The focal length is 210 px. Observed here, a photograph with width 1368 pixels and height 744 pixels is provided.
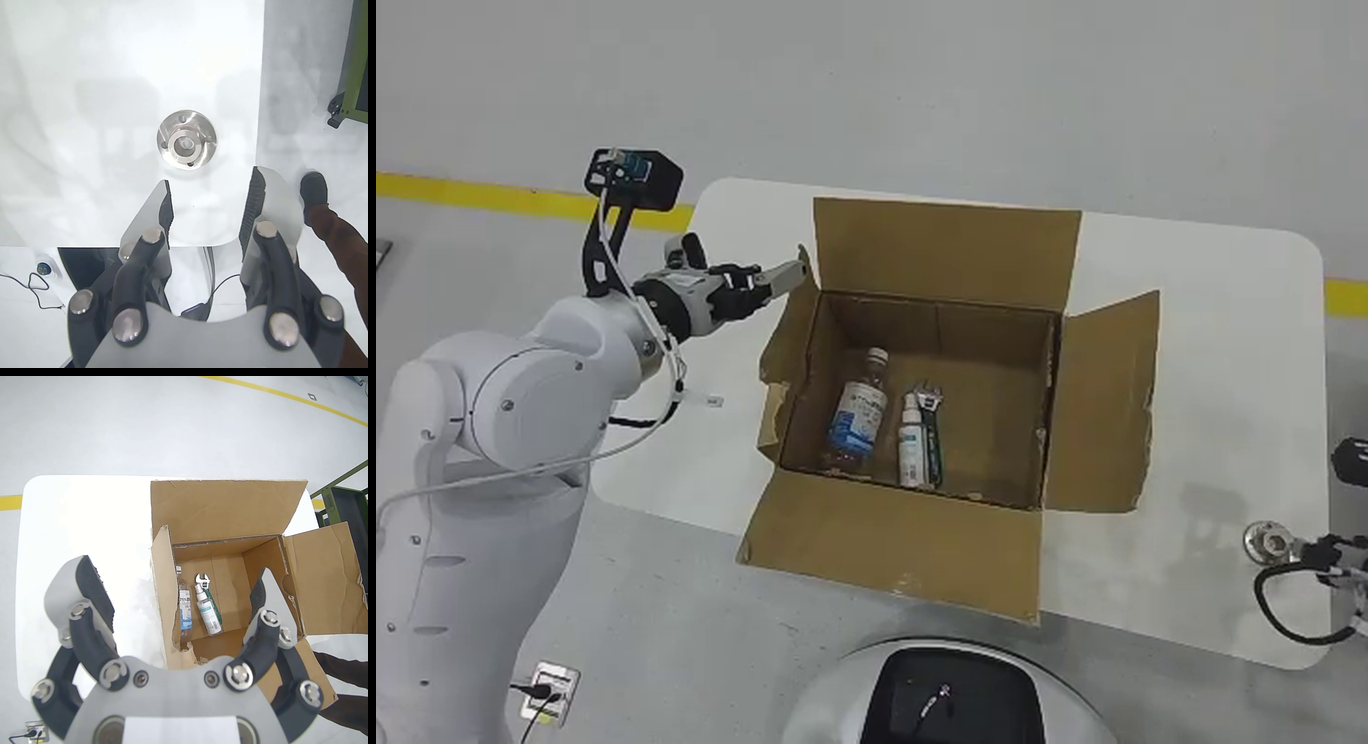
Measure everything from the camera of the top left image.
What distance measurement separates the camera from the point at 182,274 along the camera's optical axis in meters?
0.71

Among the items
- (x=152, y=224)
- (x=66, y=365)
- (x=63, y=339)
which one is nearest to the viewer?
(x=152, y=224)

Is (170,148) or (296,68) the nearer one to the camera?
(170,148)

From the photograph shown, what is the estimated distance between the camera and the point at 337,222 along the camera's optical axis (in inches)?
26.18

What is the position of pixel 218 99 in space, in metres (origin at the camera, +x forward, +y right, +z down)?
(0.179, 0.029, -0.075)

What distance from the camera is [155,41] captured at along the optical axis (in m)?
0.17

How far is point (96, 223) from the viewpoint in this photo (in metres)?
0.27

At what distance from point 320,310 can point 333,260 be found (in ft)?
4.02

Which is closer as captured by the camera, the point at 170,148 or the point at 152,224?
the point at 152,224

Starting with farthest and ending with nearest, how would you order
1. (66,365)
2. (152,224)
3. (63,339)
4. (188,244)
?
(63,339) → (66,365) → (188,244) → (152,224)

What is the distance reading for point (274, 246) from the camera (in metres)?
0.07

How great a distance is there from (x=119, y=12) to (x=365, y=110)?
2.368 ft

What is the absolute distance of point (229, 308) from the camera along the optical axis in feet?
3.96

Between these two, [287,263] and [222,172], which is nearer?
[287,263]

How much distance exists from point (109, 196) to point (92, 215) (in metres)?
0.04

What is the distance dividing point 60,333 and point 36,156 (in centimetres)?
180.3

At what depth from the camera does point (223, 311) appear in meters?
1.22

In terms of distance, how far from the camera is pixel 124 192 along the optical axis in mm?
239

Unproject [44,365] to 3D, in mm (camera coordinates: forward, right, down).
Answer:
(1722, -1177, 1523)

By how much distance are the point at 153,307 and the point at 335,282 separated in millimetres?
1391

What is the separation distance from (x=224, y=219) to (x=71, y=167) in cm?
17.5

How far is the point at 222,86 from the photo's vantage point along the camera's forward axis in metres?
0.17

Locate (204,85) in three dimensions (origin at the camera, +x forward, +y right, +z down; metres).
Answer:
(0.176, 0.017, -0.086)
